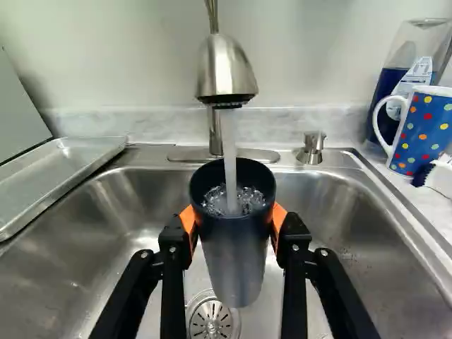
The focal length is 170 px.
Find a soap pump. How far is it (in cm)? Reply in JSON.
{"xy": [311, 147], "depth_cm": 33.9}
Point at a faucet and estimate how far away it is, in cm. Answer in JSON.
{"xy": [224, 70], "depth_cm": 12.2}
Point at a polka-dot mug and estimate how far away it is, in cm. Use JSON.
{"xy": [425, 131], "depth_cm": 26.0}
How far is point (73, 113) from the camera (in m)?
0.447
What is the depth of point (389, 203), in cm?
25.9
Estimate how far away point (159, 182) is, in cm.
37.4
